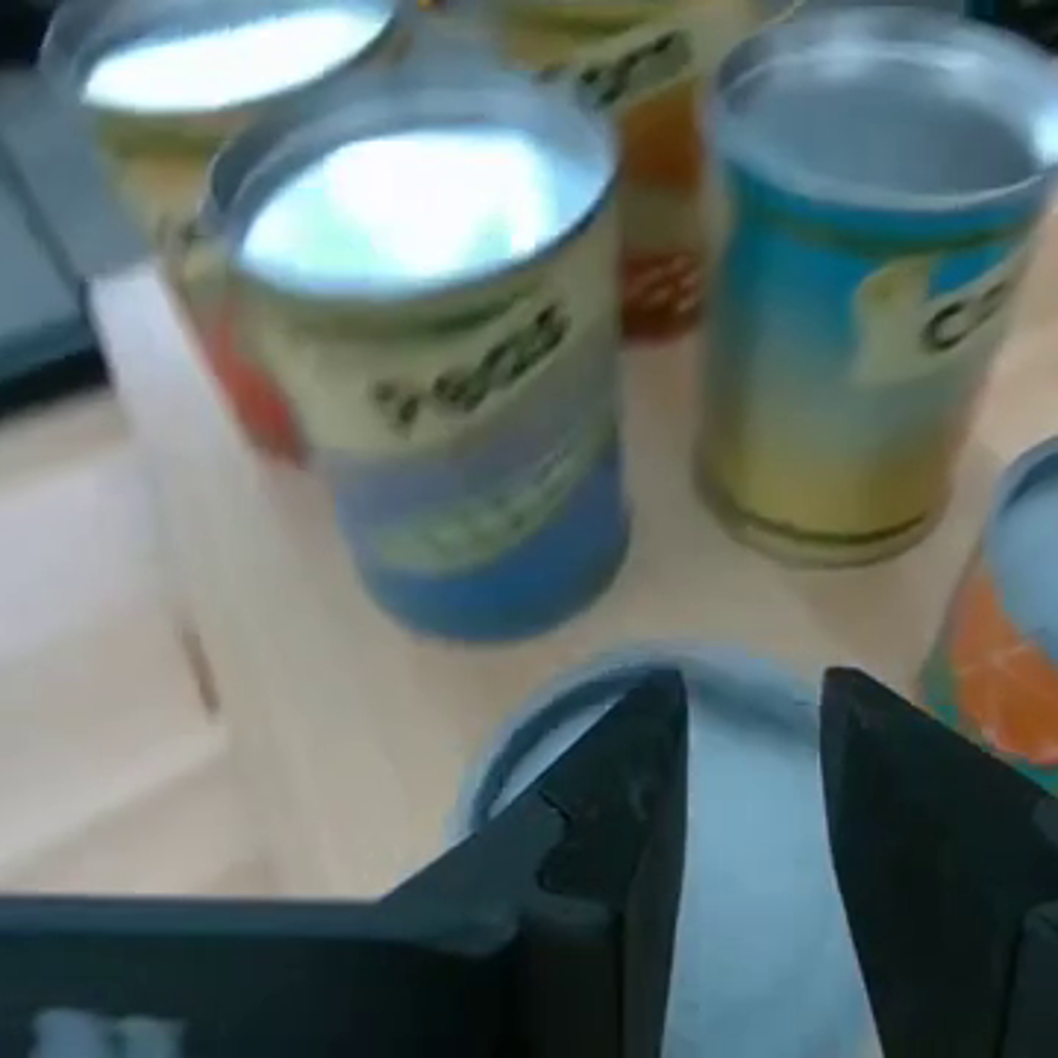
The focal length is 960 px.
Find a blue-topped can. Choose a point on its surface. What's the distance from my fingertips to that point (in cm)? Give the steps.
Where the fingertips would meet: pixel (749, 705), depth: about 11.0 cm
Blue-topped can: pixel (897, 119), depth: about 18.2 cm
Ahead = object depth - fingertip depth = 18.2 - 11.0 = 7.2 cm
Right of the fingertips: about 3.5 cm
Down from the fingertips: about -10.0 cm
Total distance = sqrt(ahead^2 + right^2 + down^2) = sqrt(7.2^2 + 3.5^2 + (-10.0)^2) = 12.8 cm
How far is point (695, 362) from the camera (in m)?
0.281
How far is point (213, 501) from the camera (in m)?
0.253
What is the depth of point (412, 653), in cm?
22.9
